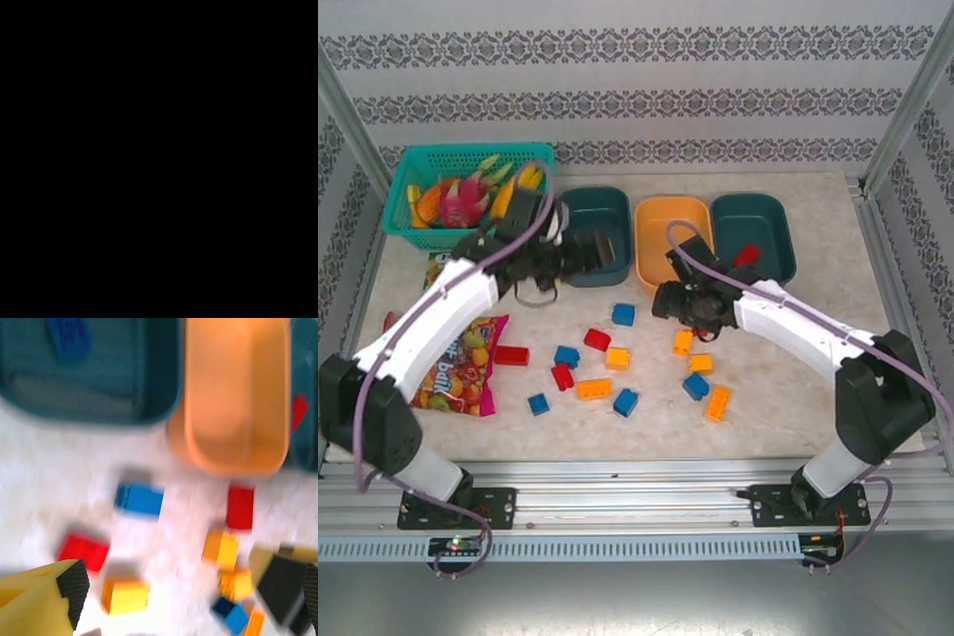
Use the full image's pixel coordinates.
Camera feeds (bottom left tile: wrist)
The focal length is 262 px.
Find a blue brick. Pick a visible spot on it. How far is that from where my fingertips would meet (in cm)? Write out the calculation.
Where the fingertips would meet: pixel (196, 574), depth ≈ 9.4 cm
Blue brick: pixel (69, 336), depth ≈ 23.9 cm
Ahead = object depth − fingertip depth = 23.9 − 9.4 = 14.5 cm
Right of the fingertips ≈ -11.6 cm
Down from the fingertips ≈ -16.6 cm
Distance = √(ahead² + right² + down²) = √(14.5² + (-11.6)² + (-16.6)²) = 24.9 cm
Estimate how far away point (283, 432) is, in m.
0.353
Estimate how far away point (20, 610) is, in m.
0.060
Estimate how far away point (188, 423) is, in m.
0.262
